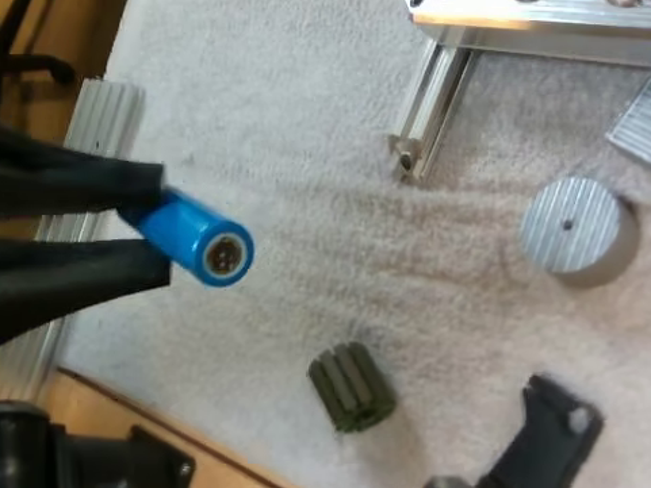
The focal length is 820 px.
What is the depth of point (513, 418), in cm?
43.9
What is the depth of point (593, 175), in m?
0.437
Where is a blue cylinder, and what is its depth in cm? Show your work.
Pixel: (203, 242)
Endpoints: (170, 258), (207, 208)
Size in pixels = √((207 - 170)² + (258 - 208)²) = 62 px
Actual size ≈ 1.7 cm
Depth = focal length · actual size / size in pixels = 820 · 1.7 / 62 = 22.5 cm
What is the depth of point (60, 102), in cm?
213.7
